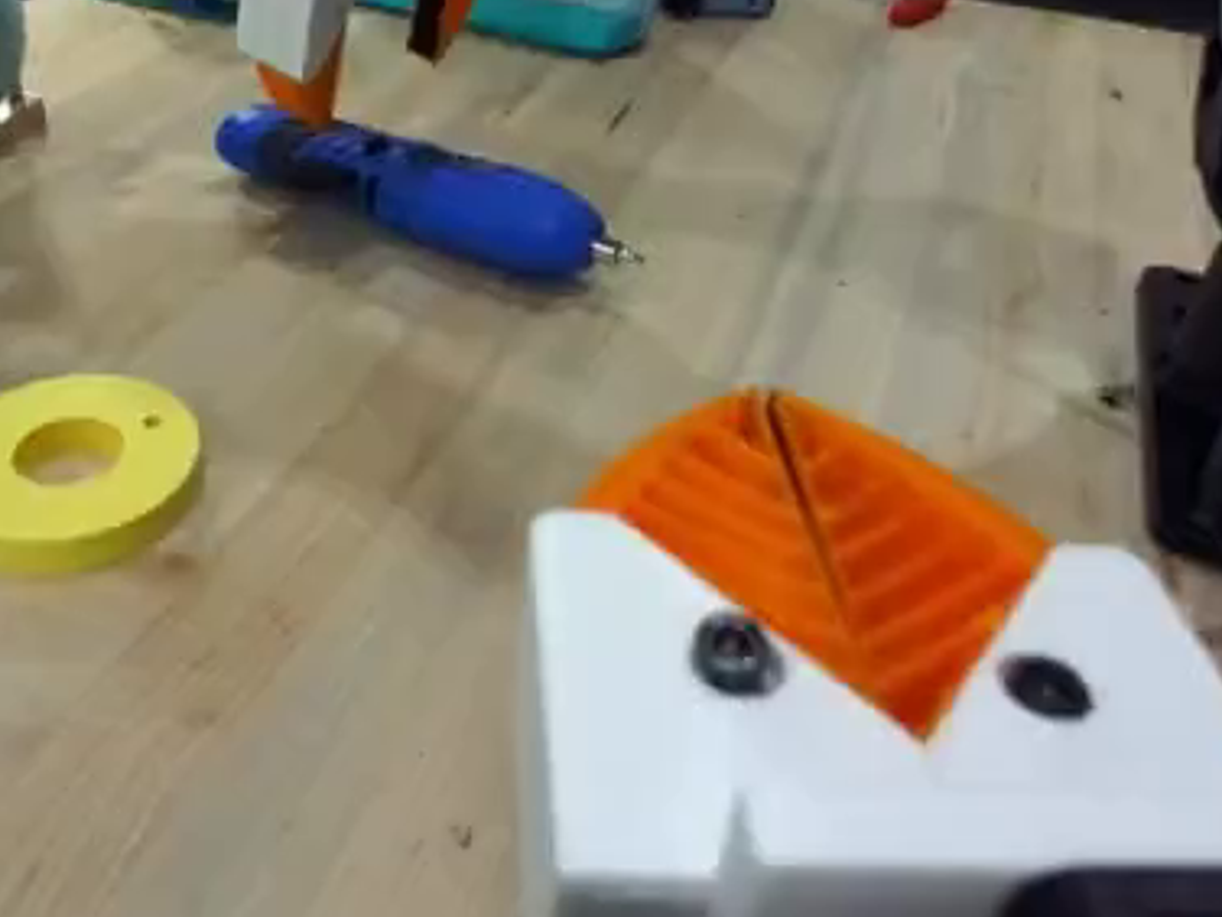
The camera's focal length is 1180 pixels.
the blue screwdriver located at 479,209, width
a: 1.6 inches
b: 1.0 inches
c: 2.5 inches
a
What length does the blue screwdriver located at 479,209 have?
a: 18.7 inches
b: 8.5 inches
c: 1.8 inches
d: 3.9 inches
b
